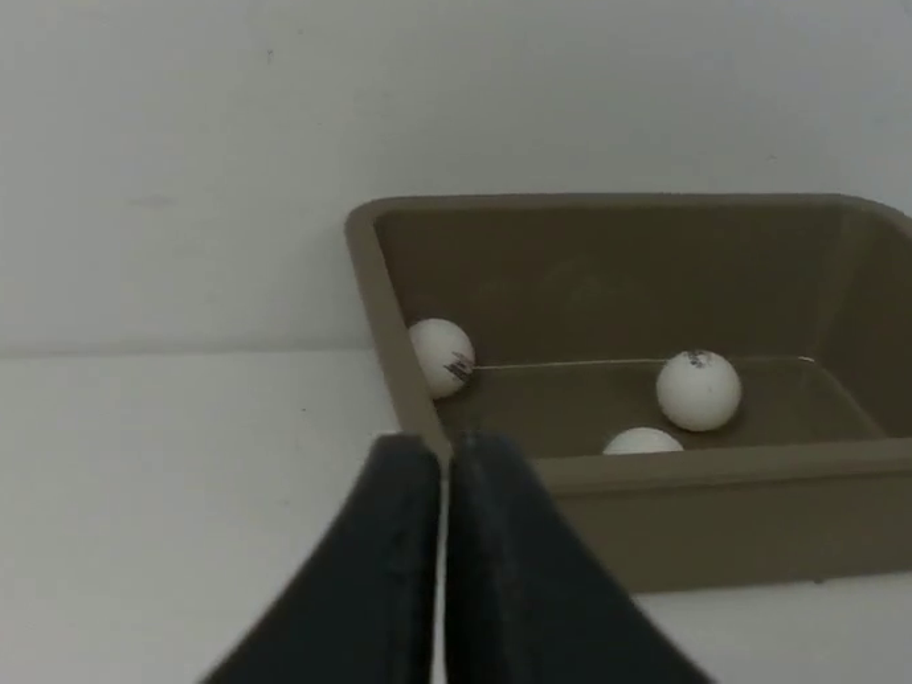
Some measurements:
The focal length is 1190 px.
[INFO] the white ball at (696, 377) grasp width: 0.039 m.
